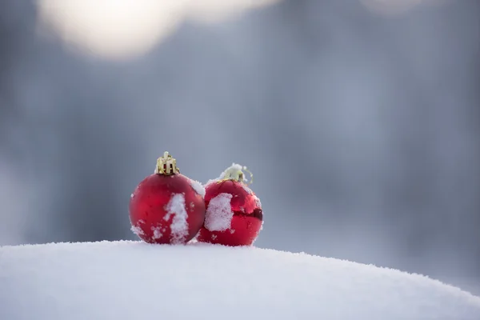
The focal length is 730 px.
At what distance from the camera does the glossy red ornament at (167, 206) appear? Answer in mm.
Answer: That's 556 mm.
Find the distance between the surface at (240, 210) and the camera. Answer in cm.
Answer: It's 58.1 cm away.
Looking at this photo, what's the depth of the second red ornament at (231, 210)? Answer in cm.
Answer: That's 57.9 cm.
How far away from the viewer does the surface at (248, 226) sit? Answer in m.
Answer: Roughly 0.585 m.
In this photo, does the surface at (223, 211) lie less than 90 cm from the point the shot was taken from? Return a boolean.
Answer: True
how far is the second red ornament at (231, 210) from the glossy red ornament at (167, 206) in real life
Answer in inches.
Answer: They're about 2.1 in apart.
